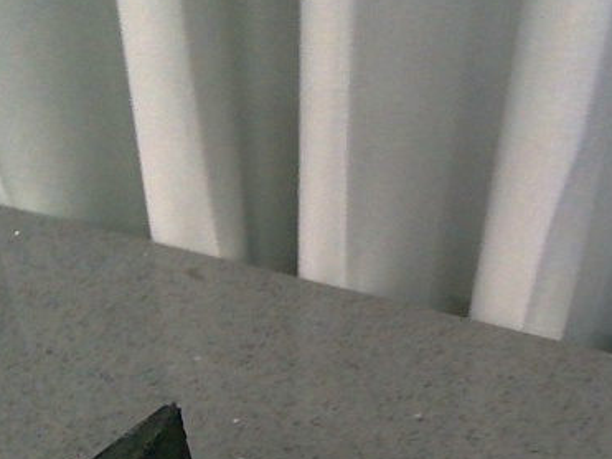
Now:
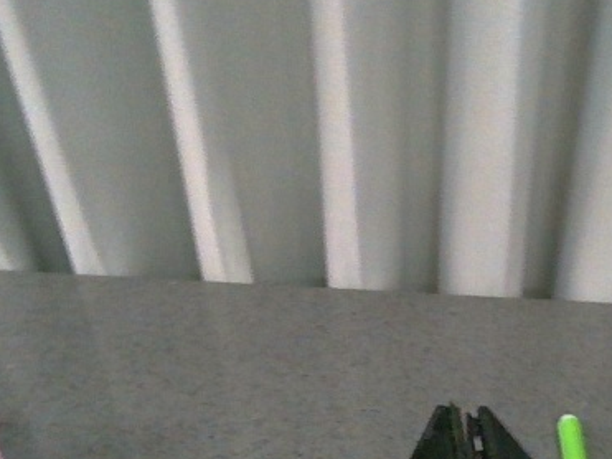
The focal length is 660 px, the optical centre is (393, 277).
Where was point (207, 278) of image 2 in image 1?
[494, 320]
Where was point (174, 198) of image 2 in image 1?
[458, 201]
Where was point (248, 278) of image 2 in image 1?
[552, 331]
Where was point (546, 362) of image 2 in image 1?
out of view
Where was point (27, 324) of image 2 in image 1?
[256, 349]
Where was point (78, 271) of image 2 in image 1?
[310, 277]
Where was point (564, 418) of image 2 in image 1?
out of view
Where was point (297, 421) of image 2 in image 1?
out of view
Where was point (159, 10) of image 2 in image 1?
out of view
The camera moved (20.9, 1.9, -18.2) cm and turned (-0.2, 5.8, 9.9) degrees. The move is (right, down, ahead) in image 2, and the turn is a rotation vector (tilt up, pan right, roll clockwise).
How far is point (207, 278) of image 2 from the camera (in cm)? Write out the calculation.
Same point in image 1: (494, 320)
Lens distortion: small
Without the rotation = (494, 320) rotated by (0.2, -5.8, -9.9) degrees = (432, 305)
Disparity in x = 432 - 207 = 225 px
Pixels from centre = 432 - 393 = 39 px
Depth = (focal length · move right - pixels from centre · move ahead) / disparity = (660 · 20.9 - 39 · (-18.2)) / 225 = (13794 - (-709.8)) / 225 = 14503.8 / 225 = 64.5 cm
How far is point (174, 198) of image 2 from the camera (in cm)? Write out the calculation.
Same point in image 1: (458, 201)
Lens distortion: small
Without the rotation = (458, 201) rotated by (0.2, -5.8, -9.9) degrees = (377, 195)
Disparity in x = 377 - 174 = 203 px
Pixels from centre = 377 - 393 = -16 px
Depth = (focal length · move right - pixels from centre · move ahead) / disparity = (660 · 20.9 - (-16) · (-18.2)) / 203 = (13794 - 291.2) / 203 = 13502.8 / 203 = 66.5 cm
